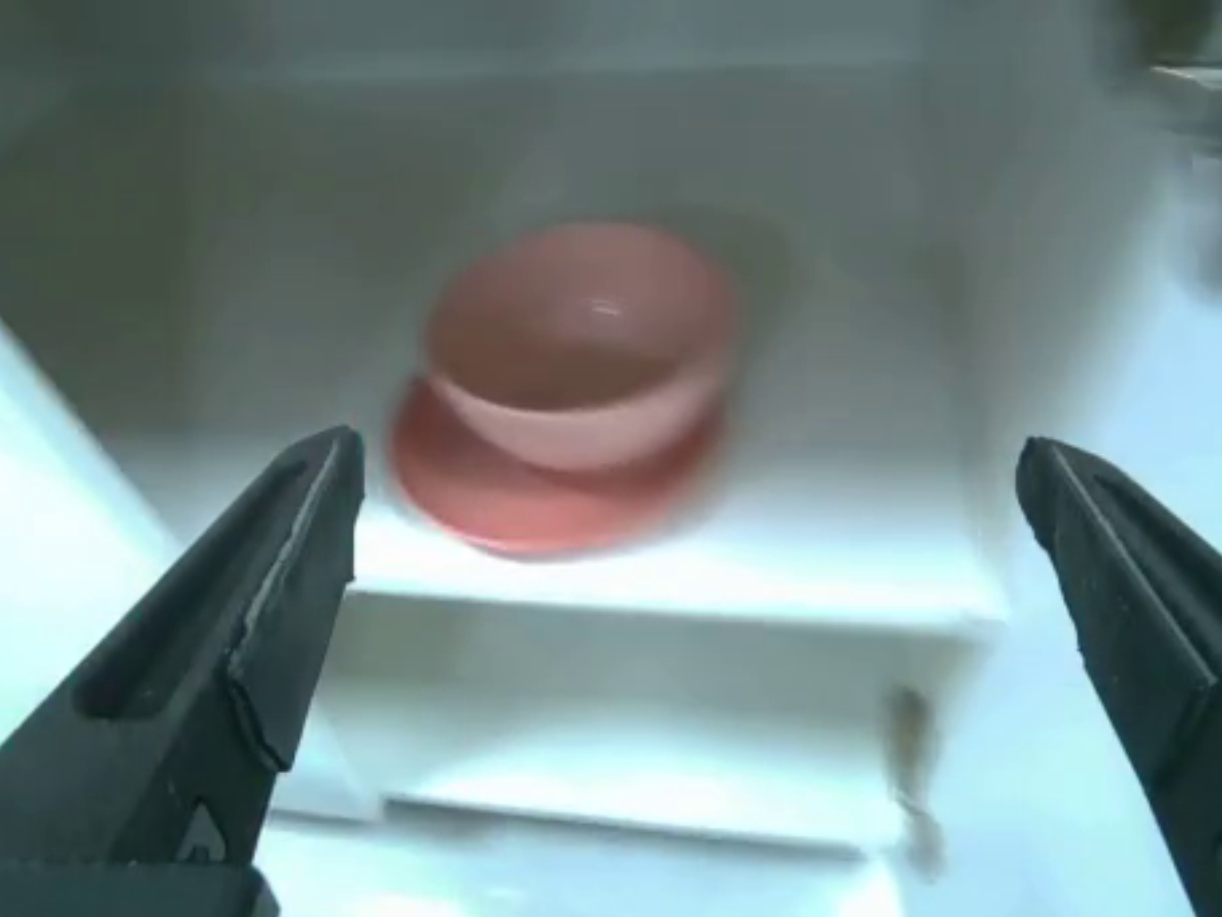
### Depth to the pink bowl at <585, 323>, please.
471 millimeters

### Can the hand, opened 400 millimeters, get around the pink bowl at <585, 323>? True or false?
true

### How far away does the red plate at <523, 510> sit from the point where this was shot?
428 millimeters

